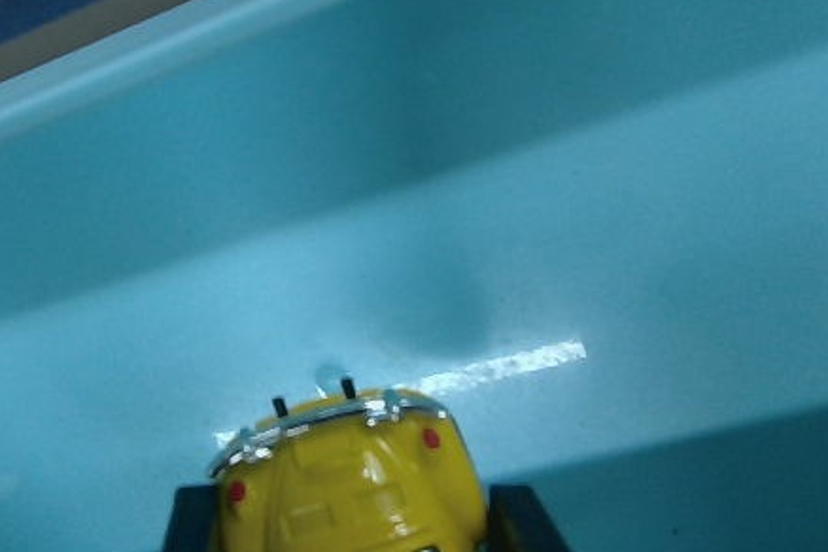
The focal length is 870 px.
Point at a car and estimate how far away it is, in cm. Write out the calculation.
Location: (354, 509)
Edge pixels: (222, 541), (485, 519)
Apparent size = sqrt((485 - 222)^2 + (541 - 519)^2) = 264 px
Actual size ≈ 4.3 cm
Distance from the camera = focal length * actual size / apparent size = 870 * 4.3 / 264 = 14.2 cm
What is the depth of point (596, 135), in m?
0.209
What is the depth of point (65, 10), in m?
0.215
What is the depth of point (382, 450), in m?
0.139
